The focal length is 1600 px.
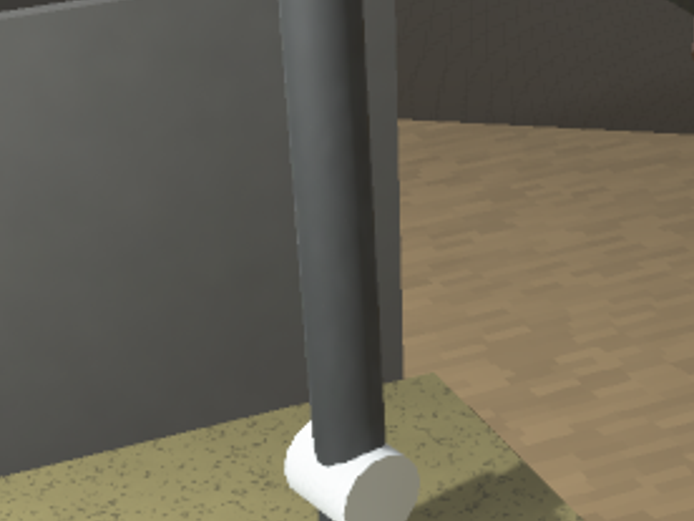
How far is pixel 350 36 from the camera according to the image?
3.087ft

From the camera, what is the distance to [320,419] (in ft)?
3.47

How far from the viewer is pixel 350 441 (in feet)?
3.46

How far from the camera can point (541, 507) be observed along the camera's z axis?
1.22m
